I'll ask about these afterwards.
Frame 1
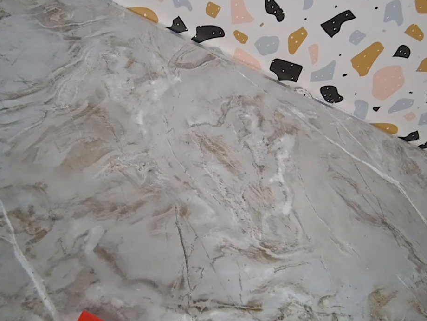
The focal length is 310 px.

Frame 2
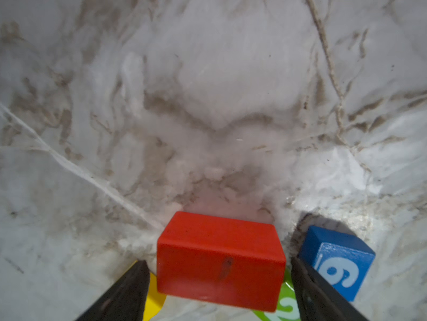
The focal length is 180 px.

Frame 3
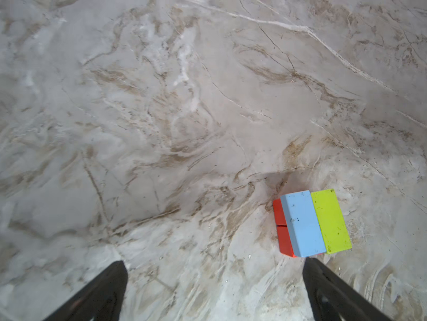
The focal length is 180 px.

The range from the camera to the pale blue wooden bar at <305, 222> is 0.186 m.
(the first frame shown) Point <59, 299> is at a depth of 0.246 m.
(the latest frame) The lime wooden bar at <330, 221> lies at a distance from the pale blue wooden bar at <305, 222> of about 0.029 m.
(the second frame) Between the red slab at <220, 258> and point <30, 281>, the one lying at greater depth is point <30, 281>.
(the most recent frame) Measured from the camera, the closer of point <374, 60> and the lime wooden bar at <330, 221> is the lime wooden bar at <330, 221>.
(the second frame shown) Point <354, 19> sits 0.083 m from the camera.
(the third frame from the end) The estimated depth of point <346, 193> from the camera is 0.488 m.
